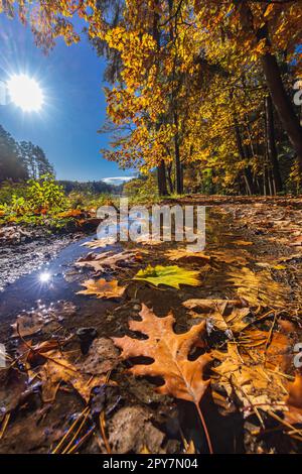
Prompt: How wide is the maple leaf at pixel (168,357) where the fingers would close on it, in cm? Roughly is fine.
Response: ~10 cm

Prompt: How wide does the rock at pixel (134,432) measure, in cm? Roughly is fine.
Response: ~6 cm

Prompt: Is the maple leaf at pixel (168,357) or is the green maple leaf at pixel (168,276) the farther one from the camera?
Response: the green maple leaf

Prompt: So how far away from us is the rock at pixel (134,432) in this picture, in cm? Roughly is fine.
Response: ~25 cm

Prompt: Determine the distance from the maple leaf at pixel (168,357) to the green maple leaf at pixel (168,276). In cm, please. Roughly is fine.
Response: ~23 cm

